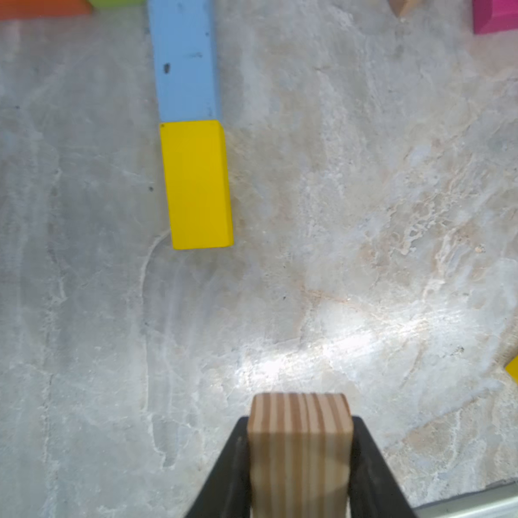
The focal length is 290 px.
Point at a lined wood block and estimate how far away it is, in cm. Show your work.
Pixel: (299, 430)
Edge pixels: (250, 455), (350, 455)
Size in the image = 350 - 250 = 100 px
True size ≈ 2.7 cm
Depth = focal length * true size / size in the image = 290 * 2.7 / 100 = 7.8 cm
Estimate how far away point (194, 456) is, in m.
0.185
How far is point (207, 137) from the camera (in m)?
0.147
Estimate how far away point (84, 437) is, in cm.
18.1
